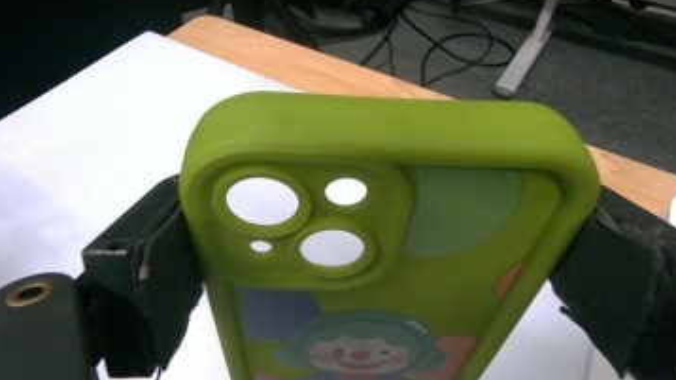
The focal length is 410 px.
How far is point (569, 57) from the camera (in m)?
1.536
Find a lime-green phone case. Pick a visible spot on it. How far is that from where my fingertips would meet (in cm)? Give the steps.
Where the fingertips would meet: at (364, 193), depth ≈ 11.2 cm
Lime-green phone case: at (386, 212), depth ≈ 7.4 cm
Ahead = object depth - fingertip depth = 7.4 - 11.2 = -3.8 cm
Right of the fingertips ≈ 0.1 cm
Down from the fingertips ≈ 0.1 cm
Distance = sqrt(ahead^2 + right^2 + down^2) = sqrt((-3.8)^2 + 0.1^2 + 0.1^2) = 3.8 cm
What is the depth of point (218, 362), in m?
0.269
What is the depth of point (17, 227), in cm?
34.2
